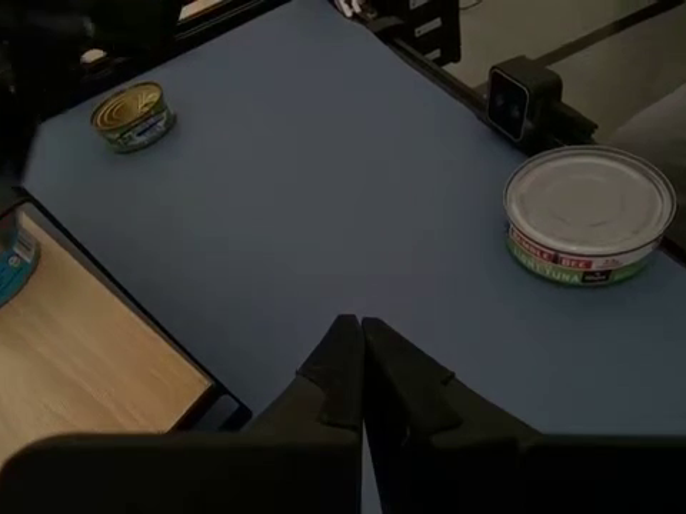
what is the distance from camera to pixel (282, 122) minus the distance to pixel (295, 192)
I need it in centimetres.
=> The difference in camera distance, pixel (282, 122) minus pixel (295, 192), is 7.2 centimetres.
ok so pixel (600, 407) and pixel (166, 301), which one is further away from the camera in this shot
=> Seen from the camera, of pixel (600, 407) and pixel (166, 301) the further one is pixel (166, 301).
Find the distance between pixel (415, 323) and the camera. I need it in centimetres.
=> Along the camera's viewing axis, pixel (415, 323) is 29.0 centimetres out.
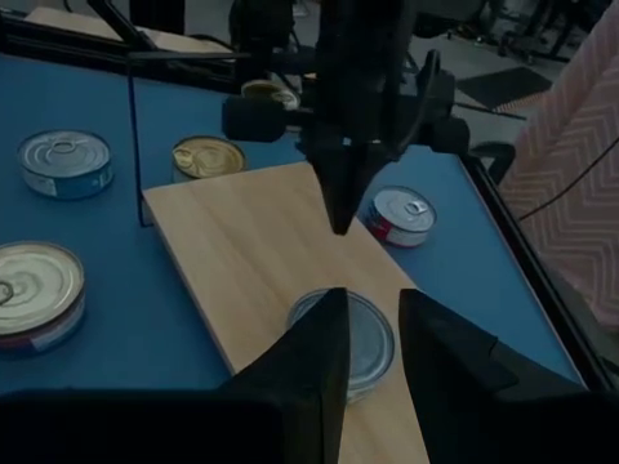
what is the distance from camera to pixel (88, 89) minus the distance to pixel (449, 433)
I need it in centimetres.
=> The difference in camera distance, pixel (88, 89) minus pixel (449, 433), is 51.2 centimetres.
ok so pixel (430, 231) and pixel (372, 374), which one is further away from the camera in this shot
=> Seen from the camera, of pixel (430, 231) and pixel (372, 374) the further one is pixel (430, 231).
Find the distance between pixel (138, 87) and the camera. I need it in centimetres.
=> Along the camera's viewing axis, pixel (138, 87) is 62.2 centimetres out.
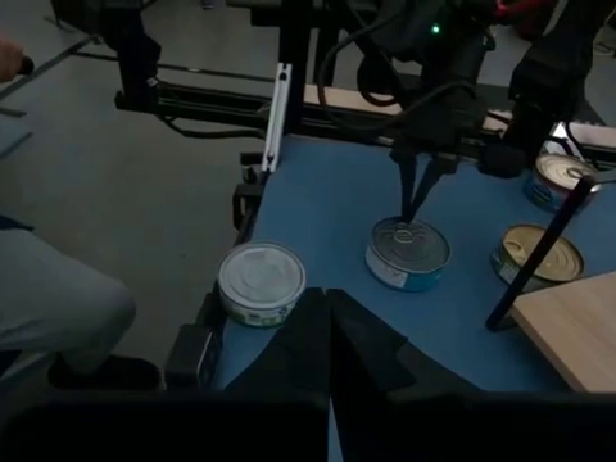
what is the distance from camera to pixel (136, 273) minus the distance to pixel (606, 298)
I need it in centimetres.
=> The difference in camera distance, pixel (136, 273) minus pixel (606, 298), is 103.2 centimetres.
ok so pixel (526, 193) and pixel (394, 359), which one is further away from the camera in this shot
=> Seen from the camera, of pixel (526, 193) and pixel (394, 359) the further one is pixel (526, 193).
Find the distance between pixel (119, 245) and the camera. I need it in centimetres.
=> Along the camera's viewing axis, pixel (119, 245) is 151.3 centimetres out.
